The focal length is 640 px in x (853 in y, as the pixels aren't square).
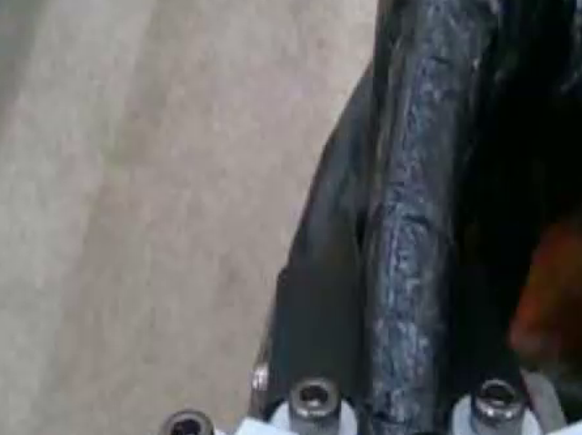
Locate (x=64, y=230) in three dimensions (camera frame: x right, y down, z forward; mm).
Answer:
(-194, 9, 562)

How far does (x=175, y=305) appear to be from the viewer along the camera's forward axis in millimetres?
528

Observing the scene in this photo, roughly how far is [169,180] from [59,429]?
0.611 feet

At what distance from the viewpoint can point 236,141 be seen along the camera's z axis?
23.75 inches

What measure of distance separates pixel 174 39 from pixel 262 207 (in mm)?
183

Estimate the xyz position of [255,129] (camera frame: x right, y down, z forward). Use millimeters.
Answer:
(-32, -62, 609)

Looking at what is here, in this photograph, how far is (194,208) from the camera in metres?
0.570

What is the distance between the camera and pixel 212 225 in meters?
0.563

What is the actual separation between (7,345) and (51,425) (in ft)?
0.221

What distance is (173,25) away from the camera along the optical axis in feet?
2.197

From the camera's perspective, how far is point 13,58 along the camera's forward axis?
65.0 cm

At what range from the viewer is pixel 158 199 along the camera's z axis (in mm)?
575

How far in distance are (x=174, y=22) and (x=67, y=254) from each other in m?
0.223

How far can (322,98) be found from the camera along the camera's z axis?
2.055 feet

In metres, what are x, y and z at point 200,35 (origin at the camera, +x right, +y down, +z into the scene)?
(-0.091, -0.139, 0.664)

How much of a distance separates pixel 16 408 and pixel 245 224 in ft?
0.693

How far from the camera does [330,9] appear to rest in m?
0.680
